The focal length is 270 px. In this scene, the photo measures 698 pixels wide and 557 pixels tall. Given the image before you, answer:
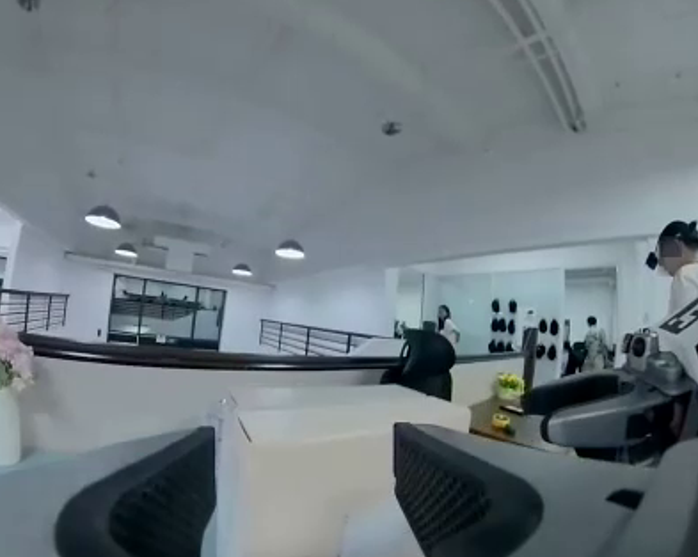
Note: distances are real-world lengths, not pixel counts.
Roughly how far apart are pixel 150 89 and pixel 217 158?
1390 millimetres

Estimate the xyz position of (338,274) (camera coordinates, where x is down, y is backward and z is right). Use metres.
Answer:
(-0.096, -5.597, -0.217)

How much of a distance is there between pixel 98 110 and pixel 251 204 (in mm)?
2906

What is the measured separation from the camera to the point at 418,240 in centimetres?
387.0

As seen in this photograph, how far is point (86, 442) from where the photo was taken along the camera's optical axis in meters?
0.365

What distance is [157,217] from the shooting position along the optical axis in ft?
15.356

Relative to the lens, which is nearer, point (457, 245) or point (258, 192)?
point (457, 245)

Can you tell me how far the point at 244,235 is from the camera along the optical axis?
5751mm

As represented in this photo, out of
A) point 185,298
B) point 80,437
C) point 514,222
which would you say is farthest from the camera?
point 185,298

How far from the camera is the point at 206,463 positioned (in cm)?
7.1

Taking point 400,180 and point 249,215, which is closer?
point 400,180

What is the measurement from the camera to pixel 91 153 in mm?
2631

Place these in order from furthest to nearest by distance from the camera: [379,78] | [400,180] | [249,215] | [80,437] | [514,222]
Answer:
1. [249,215]
2. [400,180]
3. [514,222]
4. [379,78]
5. [80,437]

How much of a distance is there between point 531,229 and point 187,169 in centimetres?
470.7

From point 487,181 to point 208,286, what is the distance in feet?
21.190

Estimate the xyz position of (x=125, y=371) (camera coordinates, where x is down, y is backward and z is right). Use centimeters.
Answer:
(21.1, -45.7, -50.3)

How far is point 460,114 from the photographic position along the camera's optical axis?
110.03 inches

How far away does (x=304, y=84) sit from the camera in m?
2.445

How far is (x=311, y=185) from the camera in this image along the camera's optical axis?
13.876 ft

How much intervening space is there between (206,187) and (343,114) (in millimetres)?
2609

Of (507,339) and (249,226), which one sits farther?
(249,226)

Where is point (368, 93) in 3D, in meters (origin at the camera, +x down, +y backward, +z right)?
(-1.979, -2.595, 0.263)

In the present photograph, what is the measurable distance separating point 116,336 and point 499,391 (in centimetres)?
730.8
